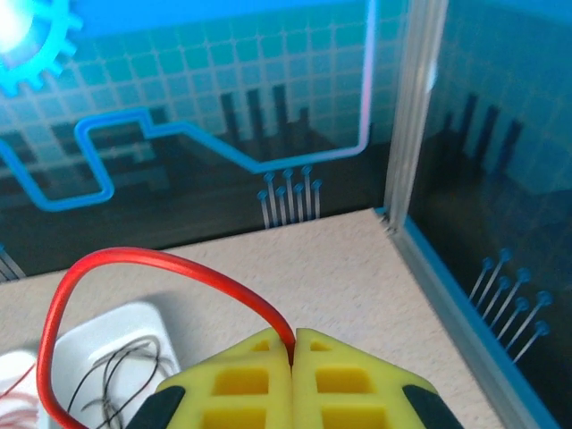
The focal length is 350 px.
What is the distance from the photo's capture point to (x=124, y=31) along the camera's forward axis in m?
0.471

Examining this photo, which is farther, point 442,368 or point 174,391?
point 442,368

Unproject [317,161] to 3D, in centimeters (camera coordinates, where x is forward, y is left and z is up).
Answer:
(66.6, -5.8, 10.8)

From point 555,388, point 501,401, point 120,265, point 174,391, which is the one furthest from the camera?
point 120,265

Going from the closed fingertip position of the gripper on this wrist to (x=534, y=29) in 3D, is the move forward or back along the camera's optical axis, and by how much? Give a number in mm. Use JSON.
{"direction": "forward", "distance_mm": 268}

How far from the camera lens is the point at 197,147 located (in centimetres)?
59.8

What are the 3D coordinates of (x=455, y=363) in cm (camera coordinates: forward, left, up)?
(50.0, -24.2, -20.9)

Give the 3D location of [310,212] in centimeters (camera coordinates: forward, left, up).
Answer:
(74.2, -4.9, 1.2)

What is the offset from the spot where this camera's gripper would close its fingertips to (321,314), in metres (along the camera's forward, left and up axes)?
(0.486, -0.055, -0.124)

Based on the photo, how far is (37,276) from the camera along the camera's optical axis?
691 mm

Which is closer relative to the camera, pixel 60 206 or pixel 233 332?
pixel 233 332

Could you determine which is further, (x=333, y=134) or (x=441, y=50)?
(x=333, y=134)

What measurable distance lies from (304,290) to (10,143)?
0.522 m

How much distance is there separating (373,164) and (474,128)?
229 mm

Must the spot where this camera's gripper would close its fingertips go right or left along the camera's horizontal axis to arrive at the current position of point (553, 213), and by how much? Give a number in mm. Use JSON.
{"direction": "right", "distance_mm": 295}

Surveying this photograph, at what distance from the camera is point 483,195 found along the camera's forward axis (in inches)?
19.40

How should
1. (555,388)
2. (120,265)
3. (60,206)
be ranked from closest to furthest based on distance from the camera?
(555,388) < (60,206) < (120,265)

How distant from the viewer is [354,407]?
5.9 centimetres

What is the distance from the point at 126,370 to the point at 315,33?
0.582m

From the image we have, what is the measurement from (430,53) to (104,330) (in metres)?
0.661

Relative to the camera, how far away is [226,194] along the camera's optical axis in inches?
26.44

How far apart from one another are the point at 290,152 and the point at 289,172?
0.042 m

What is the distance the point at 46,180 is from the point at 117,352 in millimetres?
307

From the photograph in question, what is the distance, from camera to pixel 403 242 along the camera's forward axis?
696 mm

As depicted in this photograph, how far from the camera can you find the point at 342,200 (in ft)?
2.430

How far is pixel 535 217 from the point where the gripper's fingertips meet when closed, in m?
0.432

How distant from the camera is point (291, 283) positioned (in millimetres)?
629
